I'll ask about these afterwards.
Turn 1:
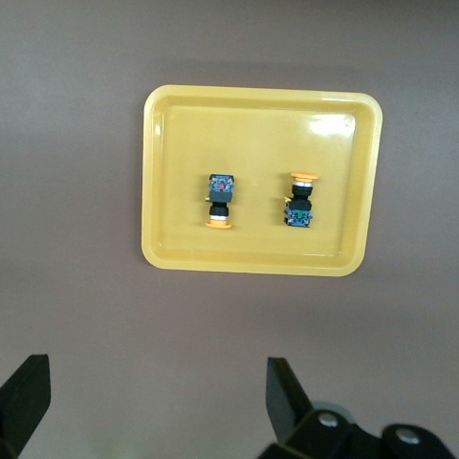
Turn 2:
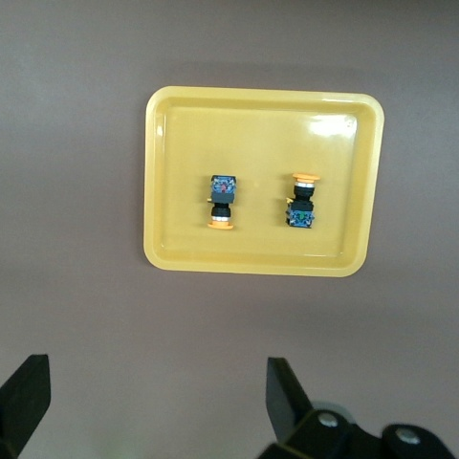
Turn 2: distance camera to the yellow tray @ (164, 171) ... 0.561 m.
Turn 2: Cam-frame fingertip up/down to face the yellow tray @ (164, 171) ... Up.
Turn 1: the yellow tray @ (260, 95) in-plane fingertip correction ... Right 0.119 m / up 0.208 m.
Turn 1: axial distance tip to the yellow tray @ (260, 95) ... 0.380 m.
